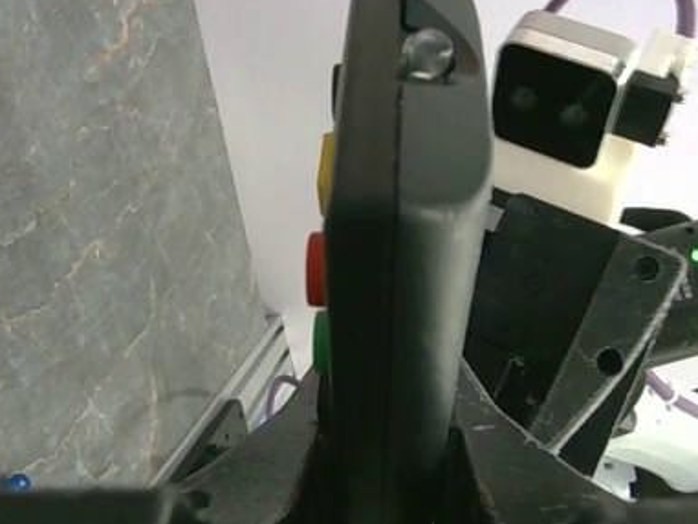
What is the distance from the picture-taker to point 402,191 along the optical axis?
0.212ft

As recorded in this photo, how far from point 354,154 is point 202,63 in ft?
2.26

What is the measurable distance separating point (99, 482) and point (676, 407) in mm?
354

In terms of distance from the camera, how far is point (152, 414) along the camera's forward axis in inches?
19.53

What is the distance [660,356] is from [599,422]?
10.9cm

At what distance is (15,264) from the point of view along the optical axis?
1.237 ft

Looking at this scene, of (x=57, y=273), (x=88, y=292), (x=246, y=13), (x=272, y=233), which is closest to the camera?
(x=57, y=273)

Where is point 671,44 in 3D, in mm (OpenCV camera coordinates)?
(105, -71, 226)

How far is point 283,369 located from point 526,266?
0.60 metres

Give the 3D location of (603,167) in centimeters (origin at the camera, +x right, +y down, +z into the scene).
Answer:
(8.8, -3.3, 24.2)

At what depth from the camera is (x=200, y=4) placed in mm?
743

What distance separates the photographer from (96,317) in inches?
17.49

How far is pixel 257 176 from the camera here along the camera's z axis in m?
0.78

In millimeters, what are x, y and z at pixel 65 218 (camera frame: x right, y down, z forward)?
(-164, -25, 430)

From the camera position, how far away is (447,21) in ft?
0.27

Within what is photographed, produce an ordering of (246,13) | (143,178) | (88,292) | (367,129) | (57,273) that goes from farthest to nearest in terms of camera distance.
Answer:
(246,13), (143,178), (88,292), (57,273), (367,129)

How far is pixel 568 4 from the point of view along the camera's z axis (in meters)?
0.72

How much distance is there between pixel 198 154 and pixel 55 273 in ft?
0.90

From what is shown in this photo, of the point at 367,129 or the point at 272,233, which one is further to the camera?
the point at 272,233

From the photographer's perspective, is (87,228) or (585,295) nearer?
(585,295)

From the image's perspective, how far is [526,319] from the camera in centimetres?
23.4

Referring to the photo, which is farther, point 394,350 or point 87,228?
point 87,228

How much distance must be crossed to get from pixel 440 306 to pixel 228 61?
2.385ft
